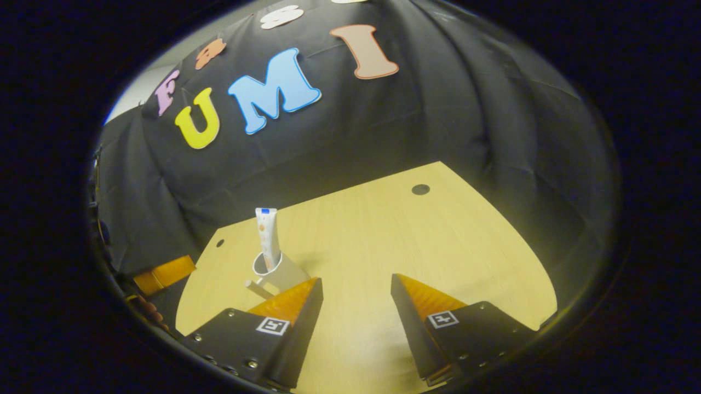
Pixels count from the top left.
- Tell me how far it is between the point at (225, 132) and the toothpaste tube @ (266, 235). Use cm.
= 64.7
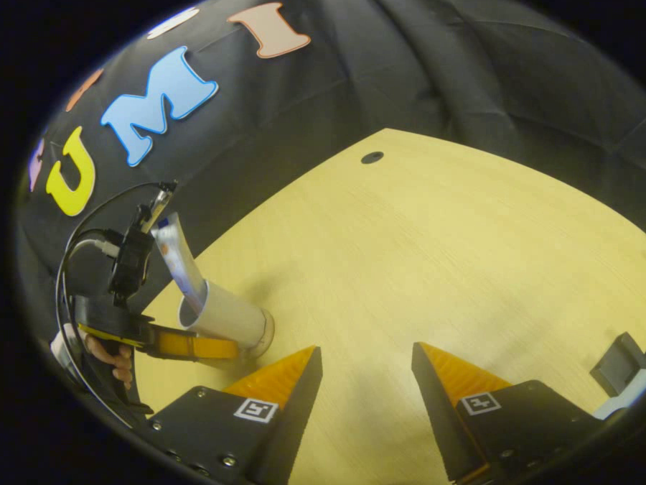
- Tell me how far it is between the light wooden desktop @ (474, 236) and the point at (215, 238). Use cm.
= 72.0
